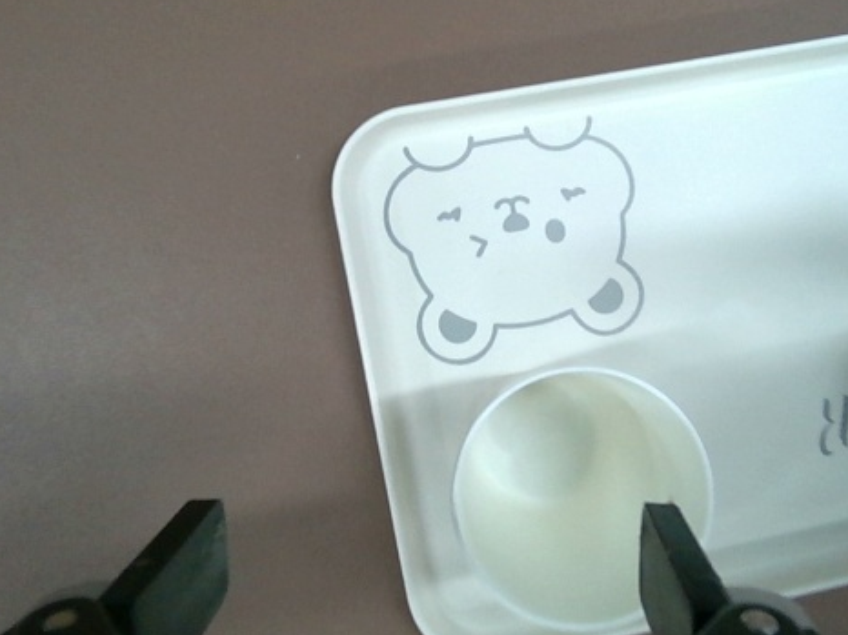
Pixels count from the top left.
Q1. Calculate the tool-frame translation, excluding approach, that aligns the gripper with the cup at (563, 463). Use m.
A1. Move 0.045 metres to the right and 0.024 metres down.

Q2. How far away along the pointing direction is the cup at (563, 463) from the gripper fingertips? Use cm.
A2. Approximately 11.8 centimetres.

